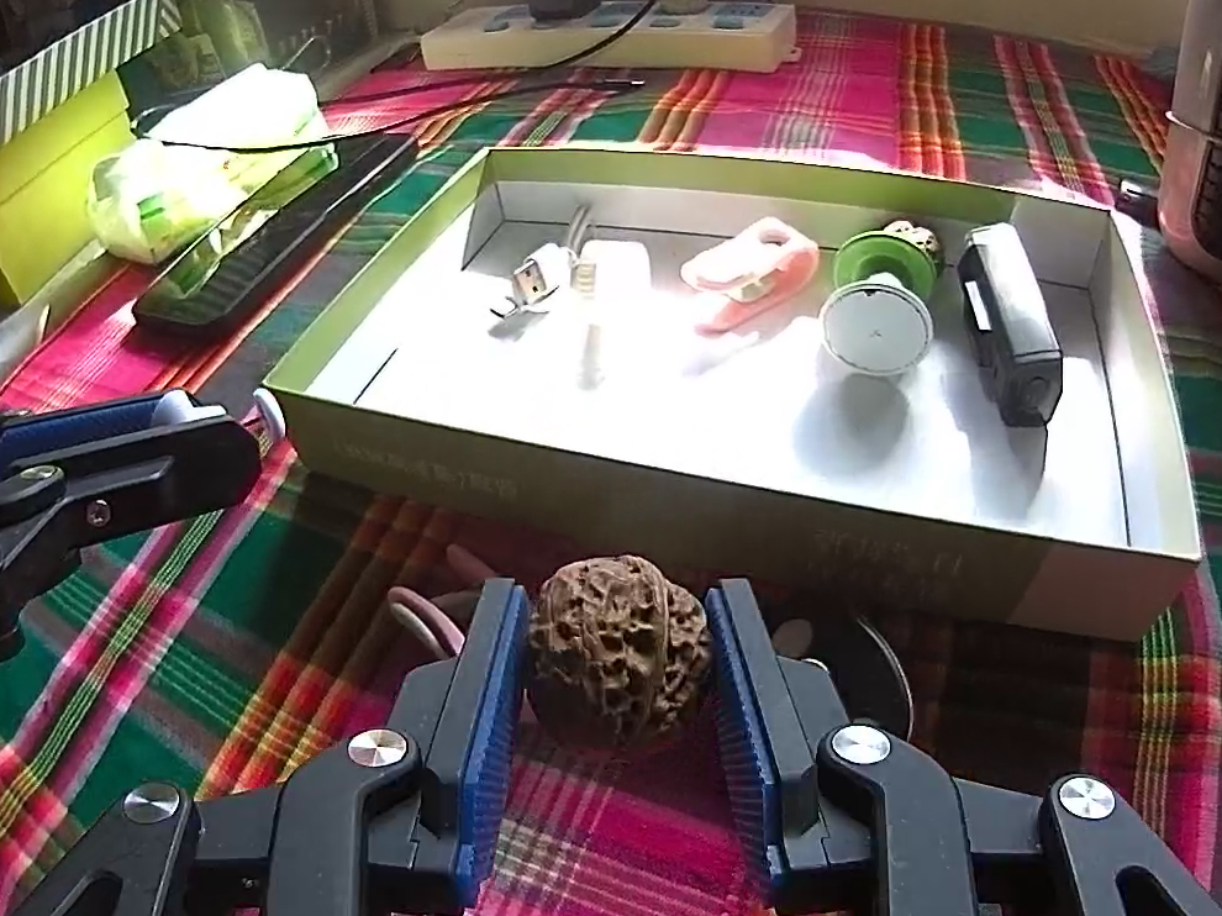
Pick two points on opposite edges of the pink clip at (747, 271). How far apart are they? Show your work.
Physical size ≈ 2.6 cm
Opposite edges: (729, 239), (768, 308)
Size in the image = sqrt((768 - 729)^2 + (308 - 239)^2) = 79 px
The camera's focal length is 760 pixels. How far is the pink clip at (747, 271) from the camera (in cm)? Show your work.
Distance from the camera = focal length * physical size / size in the image = 760 * 2.6 / 79 = 25.0 cm
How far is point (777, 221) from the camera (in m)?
0.25
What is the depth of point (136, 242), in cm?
33.7
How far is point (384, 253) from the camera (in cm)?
24.4
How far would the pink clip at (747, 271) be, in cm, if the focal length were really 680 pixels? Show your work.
Distance from the camera = focal length * physical size / size in the image = 680 * 2.6 / 79 = 22.4 cm
